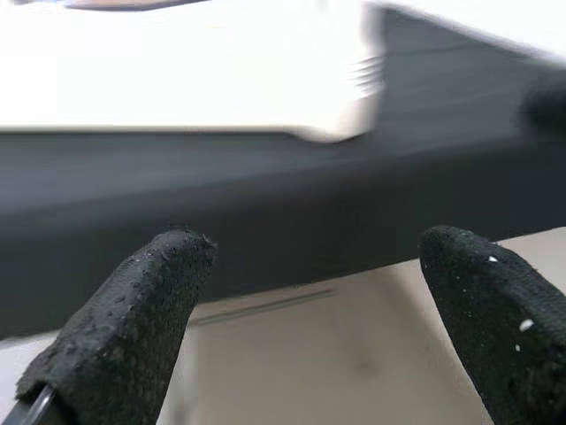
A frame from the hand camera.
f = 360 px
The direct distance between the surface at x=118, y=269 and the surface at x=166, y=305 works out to 0.013m.
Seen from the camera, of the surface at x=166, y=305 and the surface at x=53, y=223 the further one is the surface at x=53, y=223.
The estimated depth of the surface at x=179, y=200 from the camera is 0.258m.
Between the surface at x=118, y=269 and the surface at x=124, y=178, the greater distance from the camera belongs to the surface at x=124, y=178.
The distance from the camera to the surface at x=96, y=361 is 0.054m.
